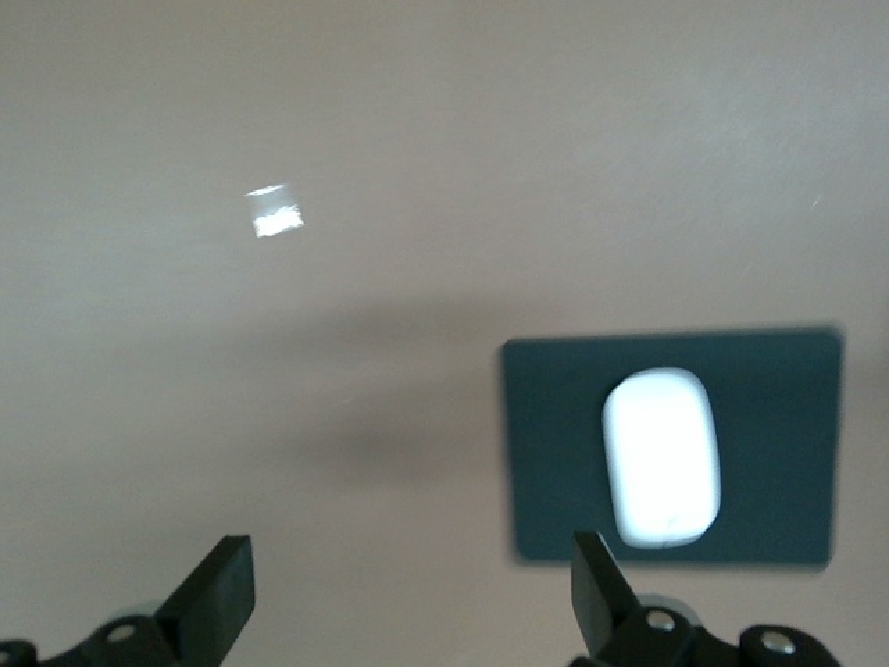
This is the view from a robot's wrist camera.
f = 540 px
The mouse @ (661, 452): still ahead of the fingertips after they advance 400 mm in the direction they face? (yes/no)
No.
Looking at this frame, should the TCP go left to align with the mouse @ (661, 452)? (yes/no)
No.
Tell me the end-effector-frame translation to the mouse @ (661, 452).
Right 141 mm, then down 22 mm, then forward 164 mm.
